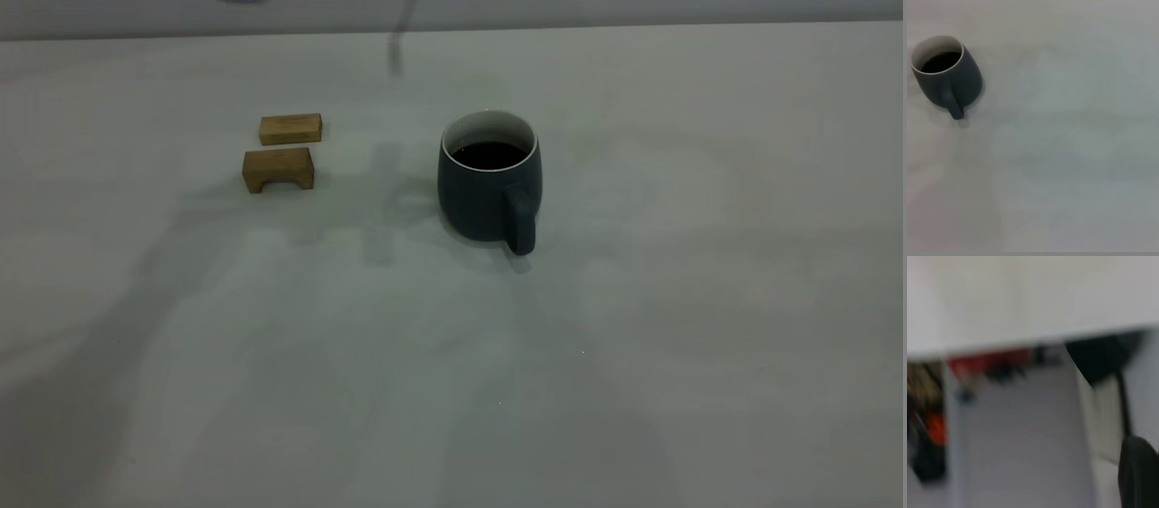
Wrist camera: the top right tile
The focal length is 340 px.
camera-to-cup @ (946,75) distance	49.7 centimetres
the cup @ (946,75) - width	9.2 centimetres
